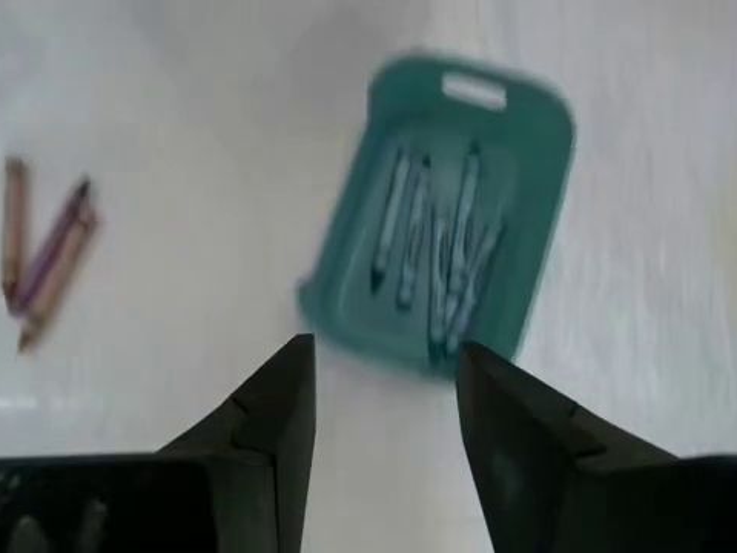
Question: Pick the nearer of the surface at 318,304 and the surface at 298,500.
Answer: the surface at 298,500

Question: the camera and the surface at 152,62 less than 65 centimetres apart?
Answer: yes

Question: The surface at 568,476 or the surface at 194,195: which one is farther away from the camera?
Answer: the surface at 194,195

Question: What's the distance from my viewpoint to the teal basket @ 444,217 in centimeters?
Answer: about 29.1 centimetres

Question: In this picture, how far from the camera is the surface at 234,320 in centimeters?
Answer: about 28.5 centimetres

